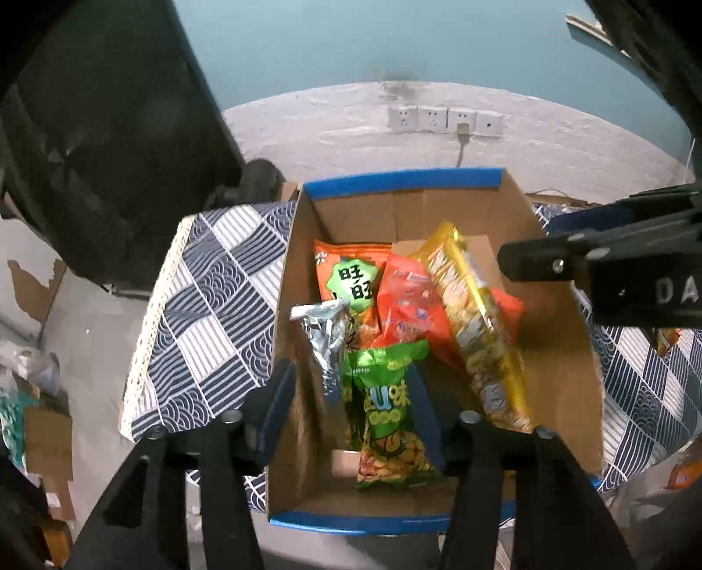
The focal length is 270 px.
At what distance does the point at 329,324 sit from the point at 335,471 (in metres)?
0.146

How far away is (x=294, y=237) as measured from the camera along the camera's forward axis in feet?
0.766

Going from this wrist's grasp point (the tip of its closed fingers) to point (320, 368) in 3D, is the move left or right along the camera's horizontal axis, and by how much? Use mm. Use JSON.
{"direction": "left", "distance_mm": 22}

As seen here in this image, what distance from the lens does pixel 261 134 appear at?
70.8 cm

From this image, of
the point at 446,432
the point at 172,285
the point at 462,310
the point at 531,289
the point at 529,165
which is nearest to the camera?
the point at 446,432

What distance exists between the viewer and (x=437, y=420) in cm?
7.5

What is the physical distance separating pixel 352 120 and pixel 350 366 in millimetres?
716

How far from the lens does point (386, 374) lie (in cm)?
20.2

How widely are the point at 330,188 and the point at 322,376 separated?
0.188 meters

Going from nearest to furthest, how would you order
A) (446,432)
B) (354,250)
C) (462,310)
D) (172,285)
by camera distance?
(446,432) < (462,310) < (354,250) < (172,285)

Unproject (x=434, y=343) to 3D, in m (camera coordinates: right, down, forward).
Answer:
(0.070, 0.039, 0.213)

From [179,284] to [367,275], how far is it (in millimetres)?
300

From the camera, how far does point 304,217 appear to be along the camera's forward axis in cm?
26.2

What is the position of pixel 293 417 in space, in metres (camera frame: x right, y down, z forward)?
(-0.042, 0.092, 0.186)

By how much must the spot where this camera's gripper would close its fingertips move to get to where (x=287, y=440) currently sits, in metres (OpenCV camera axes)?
(-0.043, 0.068, 0.036)

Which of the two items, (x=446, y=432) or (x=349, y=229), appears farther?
(x=349, y=229)

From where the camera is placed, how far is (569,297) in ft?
0.510

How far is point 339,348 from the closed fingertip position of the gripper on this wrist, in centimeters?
7.3

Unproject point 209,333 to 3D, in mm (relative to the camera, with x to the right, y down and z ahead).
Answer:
(-186, 50, 323)

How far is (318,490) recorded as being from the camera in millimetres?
201

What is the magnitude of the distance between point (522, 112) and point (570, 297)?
2.371 feet

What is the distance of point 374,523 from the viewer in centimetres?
11.7

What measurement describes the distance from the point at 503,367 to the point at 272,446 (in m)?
0.165

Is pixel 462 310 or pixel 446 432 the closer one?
pixel 446 432

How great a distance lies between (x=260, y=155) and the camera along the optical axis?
2.560 feet

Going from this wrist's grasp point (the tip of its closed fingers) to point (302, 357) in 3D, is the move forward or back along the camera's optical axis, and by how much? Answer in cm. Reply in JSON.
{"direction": "forward", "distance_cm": 8.4}
